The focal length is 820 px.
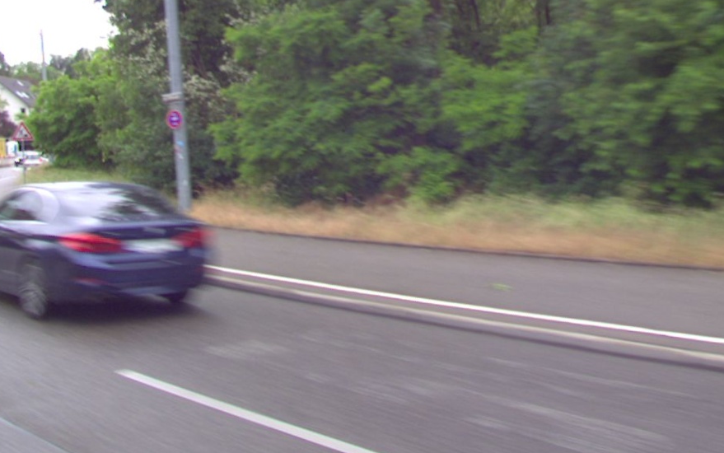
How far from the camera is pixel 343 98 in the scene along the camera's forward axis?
19589 millimetres

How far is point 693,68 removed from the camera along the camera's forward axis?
13031mm

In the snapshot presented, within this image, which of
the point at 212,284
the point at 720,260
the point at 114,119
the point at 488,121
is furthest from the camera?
the point at 114,119

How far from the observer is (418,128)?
2065 centimetres

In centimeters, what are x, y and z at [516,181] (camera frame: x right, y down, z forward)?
(342, -99, 1819)

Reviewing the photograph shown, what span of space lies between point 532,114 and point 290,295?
8681 millimetres

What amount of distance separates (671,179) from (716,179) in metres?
1.49

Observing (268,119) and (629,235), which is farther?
(268,119)

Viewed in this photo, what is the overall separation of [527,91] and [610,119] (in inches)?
218

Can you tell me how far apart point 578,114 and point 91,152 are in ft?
104

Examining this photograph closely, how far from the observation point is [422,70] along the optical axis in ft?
66.6

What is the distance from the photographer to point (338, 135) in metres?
19.9

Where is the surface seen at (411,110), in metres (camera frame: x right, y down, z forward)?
(1.22, -2.79, 20.12)

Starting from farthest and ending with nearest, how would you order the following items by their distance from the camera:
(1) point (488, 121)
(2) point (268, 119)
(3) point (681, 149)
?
1. (2) point (268, 119)
2. (1) point (488, 121)
3. (3) point (681, 149)

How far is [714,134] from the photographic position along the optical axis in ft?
43.9

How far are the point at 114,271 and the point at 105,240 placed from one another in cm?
29

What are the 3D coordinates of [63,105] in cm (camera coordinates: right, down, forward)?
(-1520, -602, 4158)

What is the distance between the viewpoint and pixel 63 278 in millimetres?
8357

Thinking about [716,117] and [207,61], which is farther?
[207,61]

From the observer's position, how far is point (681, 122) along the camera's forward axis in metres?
13.9

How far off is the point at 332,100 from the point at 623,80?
23.1 feet

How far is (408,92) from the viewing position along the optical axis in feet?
62.0

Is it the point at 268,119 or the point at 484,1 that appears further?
the point at 484,1
